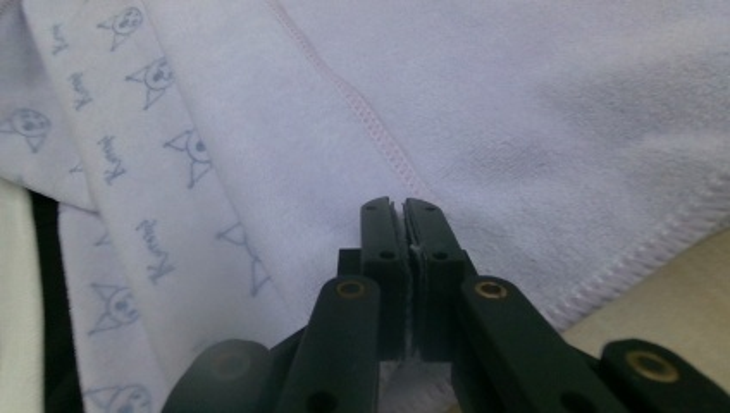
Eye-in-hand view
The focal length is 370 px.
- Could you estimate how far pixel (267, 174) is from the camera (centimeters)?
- 13.9 cm.
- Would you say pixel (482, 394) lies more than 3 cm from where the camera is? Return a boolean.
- True
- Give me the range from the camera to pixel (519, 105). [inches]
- 4.7 in.
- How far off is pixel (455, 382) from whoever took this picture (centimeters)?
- 7.6 cm.
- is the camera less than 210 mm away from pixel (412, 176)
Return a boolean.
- True
